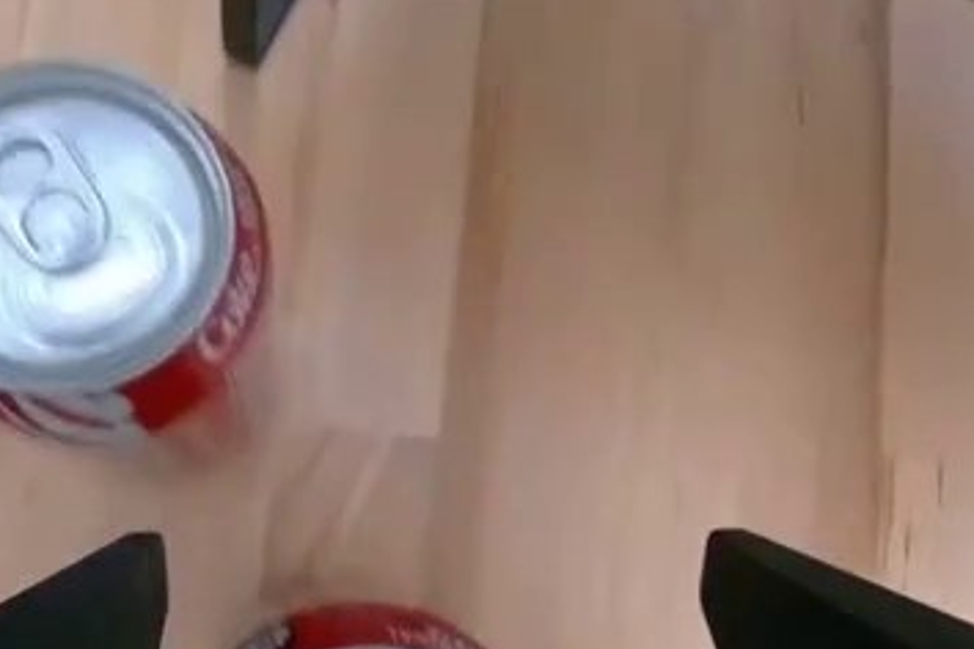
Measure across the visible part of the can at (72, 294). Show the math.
Real size ~ 6.0 cm
Endpoints: (62, 438), (88, 68)
Apparent size = sqrt((88 - 62)**2 + (438 - 68)**2) = 371 px
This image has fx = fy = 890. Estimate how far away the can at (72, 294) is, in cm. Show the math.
Depth = focal length * real size / apparent size = 890 * 6.0 / 371 = 14.4 cm
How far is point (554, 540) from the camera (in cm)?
26.1
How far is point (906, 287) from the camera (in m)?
0.284
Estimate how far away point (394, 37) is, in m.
0.279
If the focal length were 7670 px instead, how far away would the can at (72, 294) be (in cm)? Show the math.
Depth = focal length * real size / apparent size = 7670 * 6.0 / 371 = 124.0 cm
